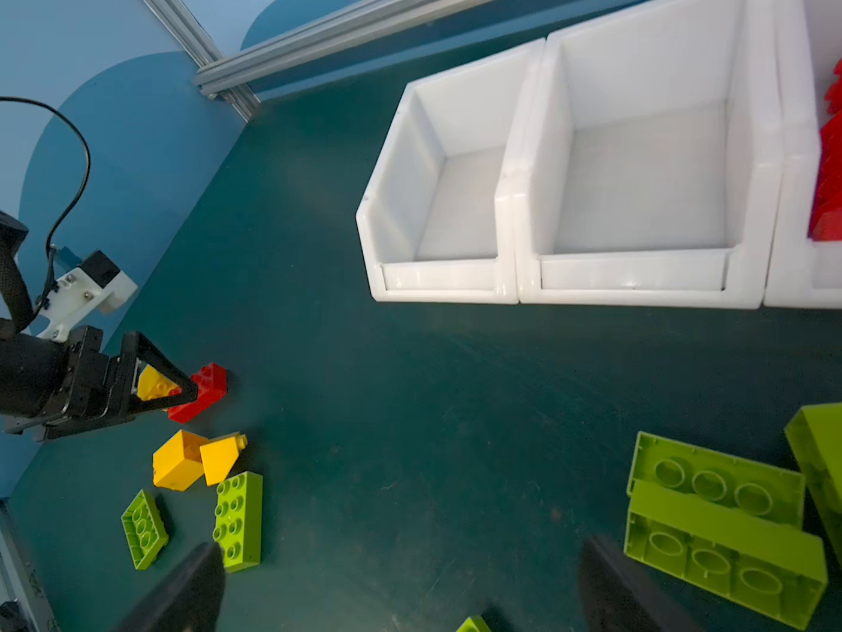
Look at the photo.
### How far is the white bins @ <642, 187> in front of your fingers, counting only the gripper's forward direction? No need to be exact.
25 centimetres more.

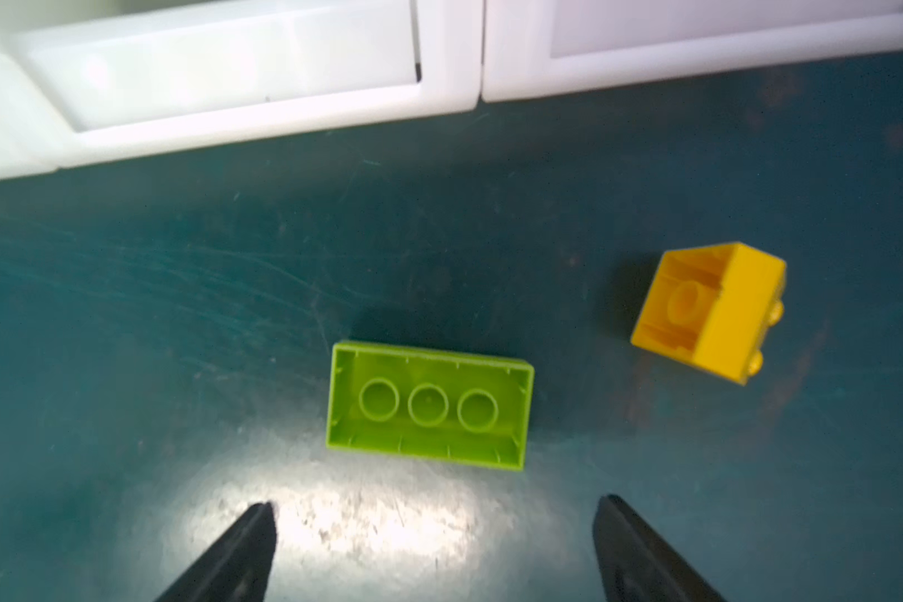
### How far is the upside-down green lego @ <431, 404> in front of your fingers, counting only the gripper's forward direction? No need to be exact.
4 centimetres more.

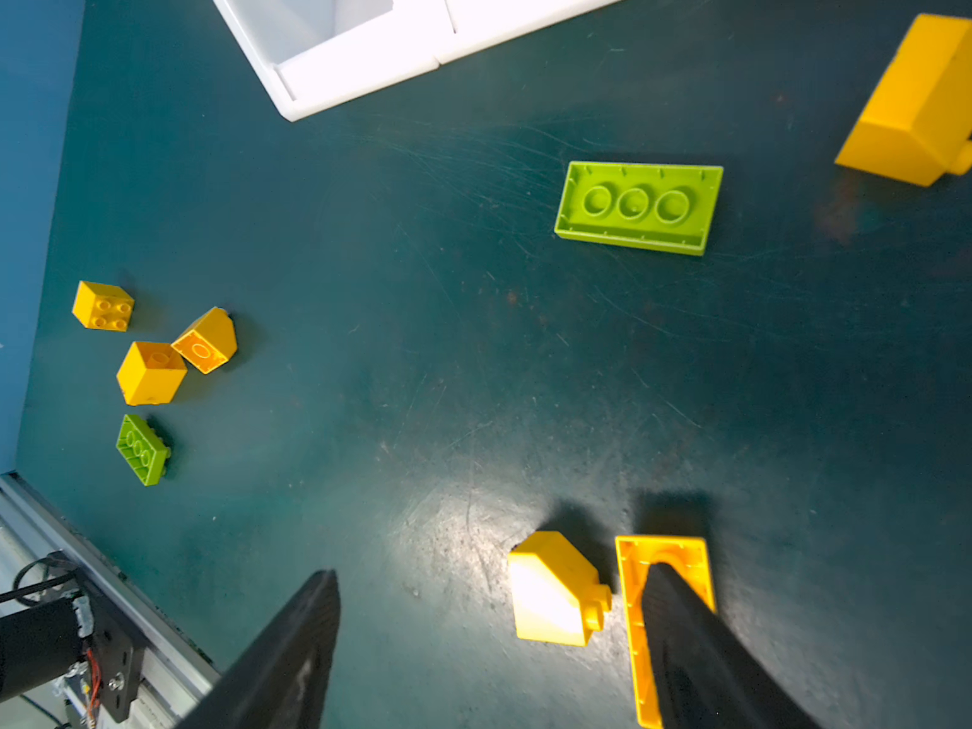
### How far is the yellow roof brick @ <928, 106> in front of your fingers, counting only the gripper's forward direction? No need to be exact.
9 centimetres more.

